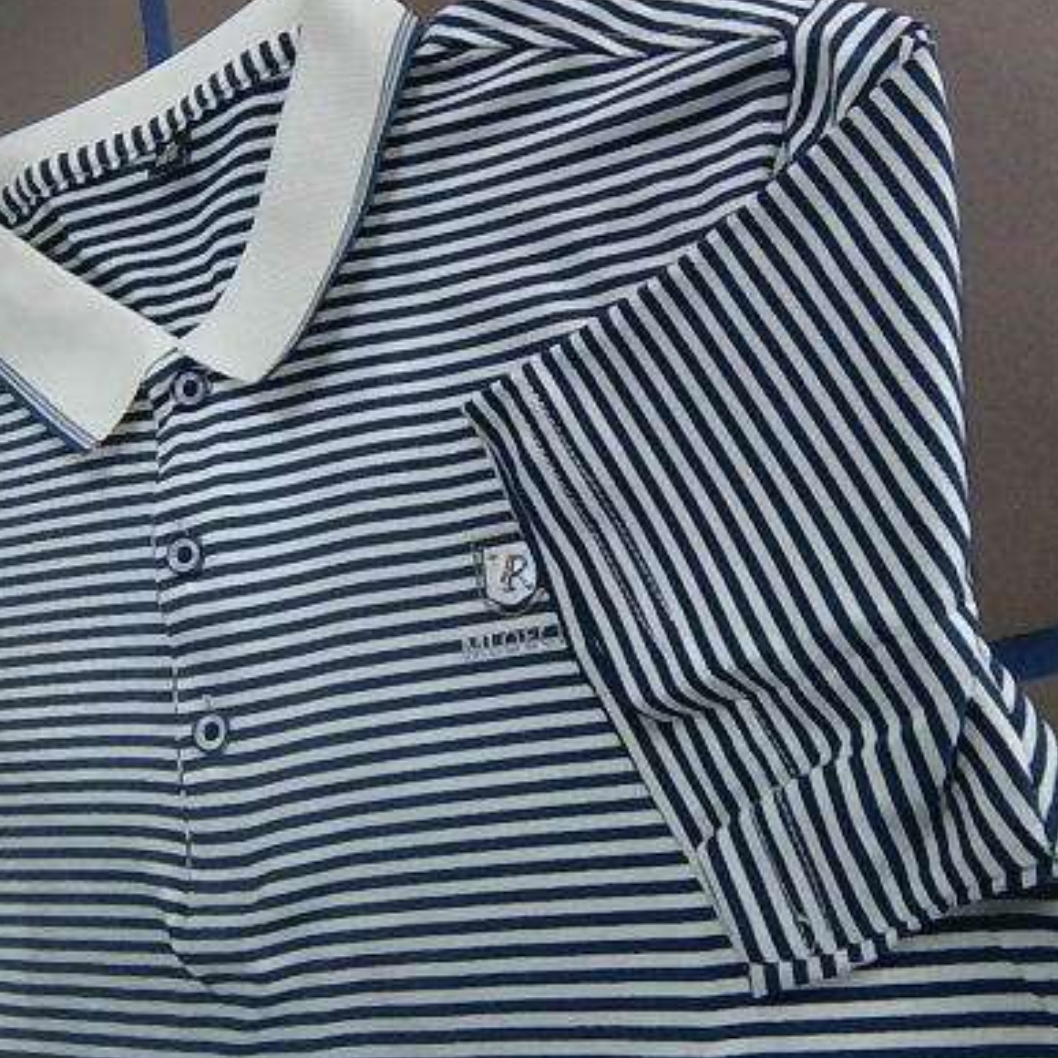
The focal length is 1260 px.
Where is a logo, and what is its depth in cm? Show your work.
Location: (509, 586)
Edge pixels: (494, 539), (519, 615)
Span in the image = √((519 - 494)² + (615 - 539)²) = 80 px
Physical span ≈ 2.1 cm
Distance from the camera = focal length · physical span / span in the image = 1260 · 2.1 / 80 = 33.1 cm
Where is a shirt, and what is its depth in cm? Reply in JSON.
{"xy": [362, 580], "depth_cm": 33.9}
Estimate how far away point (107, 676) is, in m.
0.371
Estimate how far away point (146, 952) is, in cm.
34.7
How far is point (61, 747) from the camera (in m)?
0.372
